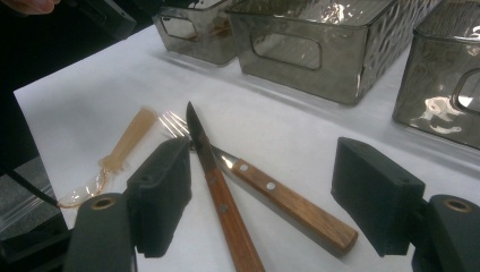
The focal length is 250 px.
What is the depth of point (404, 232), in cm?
7.1
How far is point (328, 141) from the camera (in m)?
0.208
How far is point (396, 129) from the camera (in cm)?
20.1
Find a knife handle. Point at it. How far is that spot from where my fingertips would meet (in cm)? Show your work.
Where the fingertips would meet: at (259, 150), depth ≈ 11.2 cm
Knife handle: at (334, 235), depth ≈ 14.4 cm
Forward = object depth − fingertip depth = 14.4 − 11.2 = 3.2 cm
Right of the fingertips ≈ 4.7 cm
Down from the fingertips ≈ 5.2 cm
Distance = √(forward² + right² + down²) = √(3.2² + 4.7² + 5.2²) = 7.7 cm
